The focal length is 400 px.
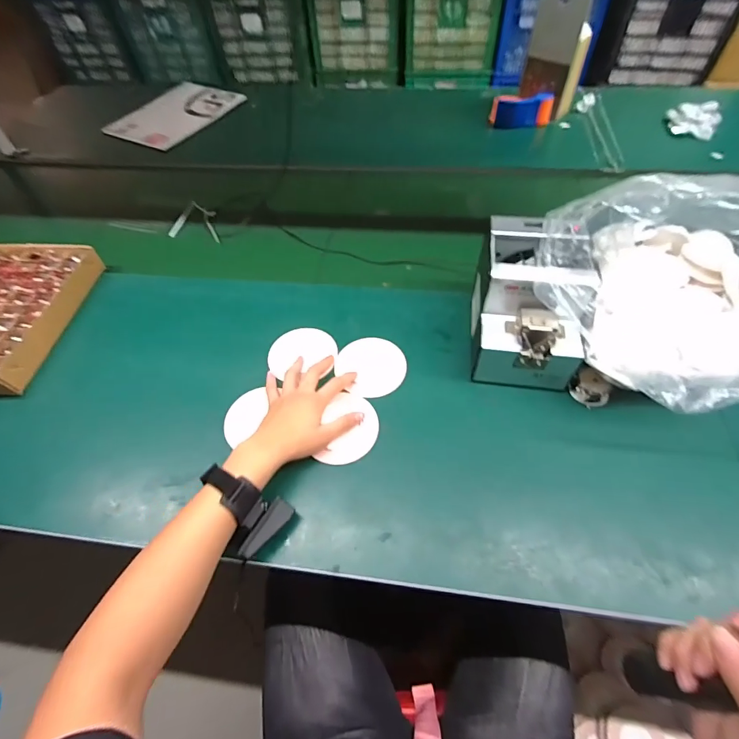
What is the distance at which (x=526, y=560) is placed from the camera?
0.429m

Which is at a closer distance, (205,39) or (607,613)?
(607,613)

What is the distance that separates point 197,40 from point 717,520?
106.92 inches

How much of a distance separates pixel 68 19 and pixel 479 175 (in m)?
2.415

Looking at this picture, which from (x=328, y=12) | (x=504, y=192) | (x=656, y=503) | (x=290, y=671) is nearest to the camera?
(x=656, y=503)

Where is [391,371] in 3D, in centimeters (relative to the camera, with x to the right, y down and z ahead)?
(3.1, 0.3, 57.1)

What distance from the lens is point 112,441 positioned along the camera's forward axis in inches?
21.53

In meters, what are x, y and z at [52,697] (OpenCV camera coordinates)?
(-0.228, 0.236, 0.286)

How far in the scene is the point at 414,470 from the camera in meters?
0.495

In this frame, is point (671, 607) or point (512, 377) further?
point (512, 377)

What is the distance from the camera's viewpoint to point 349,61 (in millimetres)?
2088

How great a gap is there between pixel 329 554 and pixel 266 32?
7.827 feet

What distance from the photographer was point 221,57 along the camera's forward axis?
2.037 m

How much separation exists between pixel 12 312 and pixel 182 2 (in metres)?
2.093

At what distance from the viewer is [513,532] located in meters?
0.445

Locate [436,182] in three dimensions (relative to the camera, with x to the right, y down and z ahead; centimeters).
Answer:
(14.0, -39.2, 83.2)

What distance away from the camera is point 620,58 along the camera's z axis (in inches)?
70.06

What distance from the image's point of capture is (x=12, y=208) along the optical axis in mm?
1164

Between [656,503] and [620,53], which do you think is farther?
[620,53]

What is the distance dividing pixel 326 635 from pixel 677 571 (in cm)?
43.9

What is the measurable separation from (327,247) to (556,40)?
2.325ft

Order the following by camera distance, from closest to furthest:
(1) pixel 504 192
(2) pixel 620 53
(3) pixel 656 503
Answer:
(3) pixel 656 503 < (1) pixel 504 192 < (2) pixel 620 53

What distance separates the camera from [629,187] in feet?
1.379
